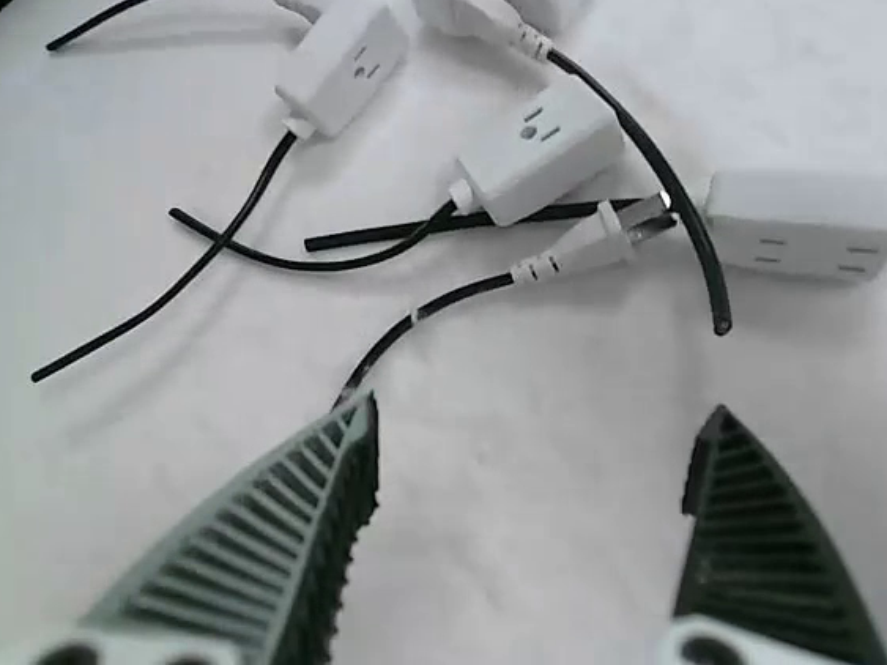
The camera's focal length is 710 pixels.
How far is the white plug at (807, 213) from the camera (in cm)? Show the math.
True span ≈ 2.7 cm
Endpoints: (804, 274), (810, 170)
Apparent span = sqrt((810 - 804)^2 + (274 - 170)^2) = 104 px
Depth = focal length * true span / apparent span = 710 * 2.7 / 104 = 18.4 cm
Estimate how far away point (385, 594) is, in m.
0.208
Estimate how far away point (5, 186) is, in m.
0.267
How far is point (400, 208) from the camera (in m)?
0.226
